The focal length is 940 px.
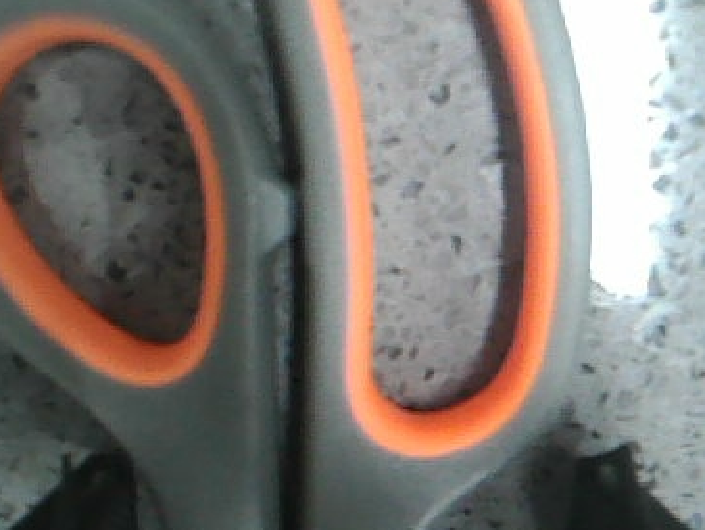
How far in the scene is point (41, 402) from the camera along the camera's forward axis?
0.127 m

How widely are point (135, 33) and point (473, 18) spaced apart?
40 millimetres

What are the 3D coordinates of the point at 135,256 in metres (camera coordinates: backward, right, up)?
(-0.123, -0.028, 0.001)

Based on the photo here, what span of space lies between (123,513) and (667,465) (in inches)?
2.77

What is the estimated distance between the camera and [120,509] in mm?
105

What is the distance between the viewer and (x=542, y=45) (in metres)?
0.107

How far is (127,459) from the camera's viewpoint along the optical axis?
0.369 feet

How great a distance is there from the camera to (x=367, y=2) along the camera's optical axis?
4.57 inches

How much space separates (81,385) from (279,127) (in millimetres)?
40

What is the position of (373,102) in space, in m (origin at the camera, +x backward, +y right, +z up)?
(-0.118, 0.003, 0.020)

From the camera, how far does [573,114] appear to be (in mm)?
108

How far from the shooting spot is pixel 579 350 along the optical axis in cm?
11.4

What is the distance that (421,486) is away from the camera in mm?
116

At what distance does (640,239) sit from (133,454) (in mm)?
69

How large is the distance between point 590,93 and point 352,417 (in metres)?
0.050

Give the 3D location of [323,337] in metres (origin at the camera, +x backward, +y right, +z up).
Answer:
(-0.113, -0.003, -0.009)

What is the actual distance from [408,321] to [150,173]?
0.126ft

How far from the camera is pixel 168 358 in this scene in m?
0.115
